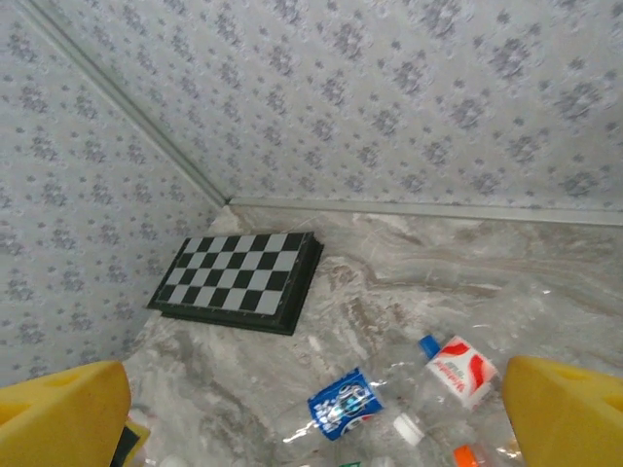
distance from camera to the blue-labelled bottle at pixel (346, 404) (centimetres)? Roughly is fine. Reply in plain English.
Roughly 44 cm.
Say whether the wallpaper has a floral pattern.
Yes, it does.
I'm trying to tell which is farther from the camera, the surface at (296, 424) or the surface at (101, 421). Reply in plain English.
The surface at (296, 424) is farther.
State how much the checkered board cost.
The photo can't show its price.
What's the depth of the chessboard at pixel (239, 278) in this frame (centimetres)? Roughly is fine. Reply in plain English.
It's about 69 cm away.
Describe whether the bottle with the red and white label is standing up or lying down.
It is lying on its side.
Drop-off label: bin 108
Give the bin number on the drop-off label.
The drop-off label says bin 108.
